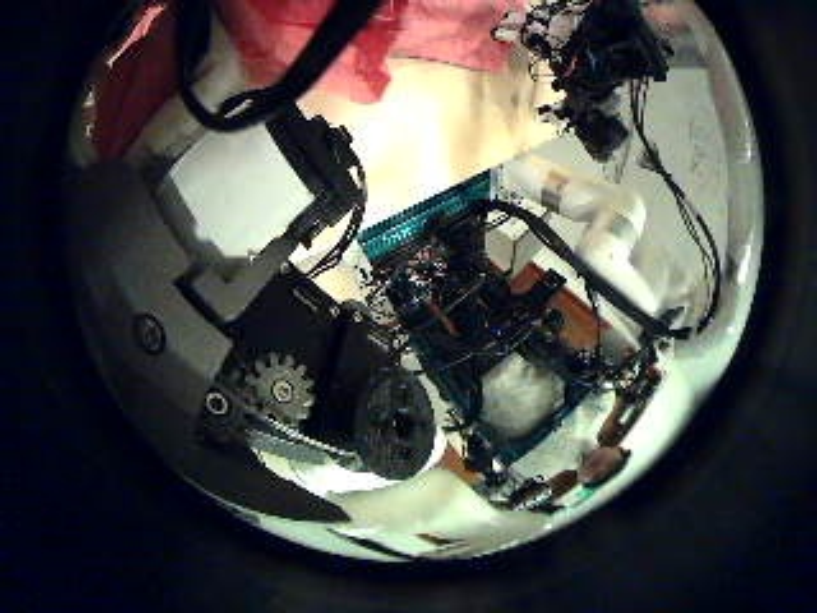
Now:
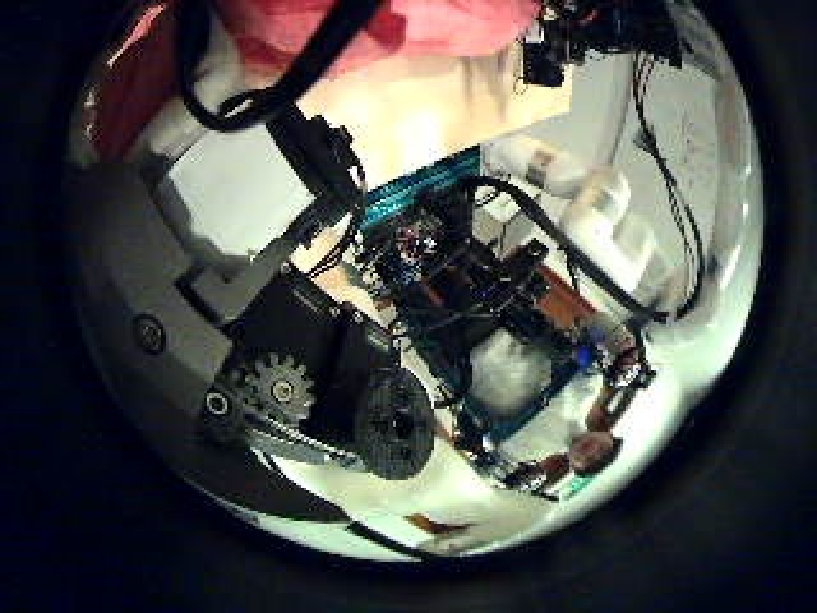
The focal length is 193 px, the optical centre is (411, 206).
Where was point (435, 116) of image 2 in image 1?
[443, 137]
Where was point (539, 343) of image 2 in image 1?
[553, 365]
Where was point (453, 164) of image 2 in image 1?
[463, 189]
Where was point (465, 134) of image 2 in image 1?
[473, 154]
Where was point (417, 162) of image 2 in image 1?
[426, 182]
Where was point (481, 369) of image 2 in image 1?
[493, 393]
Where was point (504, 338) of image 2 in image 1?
[517, 362]
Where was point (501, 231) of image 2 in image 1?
[512, 250]
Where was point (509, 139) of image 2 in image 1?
[519, 161]
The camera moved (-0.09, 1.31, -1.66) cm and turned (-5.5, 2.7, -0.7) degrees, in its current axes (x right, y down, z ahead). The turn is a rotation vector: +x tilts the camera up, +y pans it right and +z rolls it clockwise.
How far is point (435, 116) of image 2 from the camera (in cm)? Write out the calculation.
Match in image 1: (443, 137)
Lens distortion: small
Corrected for the turn = (443, 137) rotated by (5.5, -2.7, 0.7) degrees = (436, 116)
Parallax in x = 436 - 435 = 1 px, too small to triangulate
Depth by eye ~ 28.0 cm
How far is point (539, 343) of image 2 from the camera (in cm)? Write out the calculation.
Match in image 1: (553, 365)
Lens distortion: too large to triangulate
Depth by eye ~ 43.2 cm
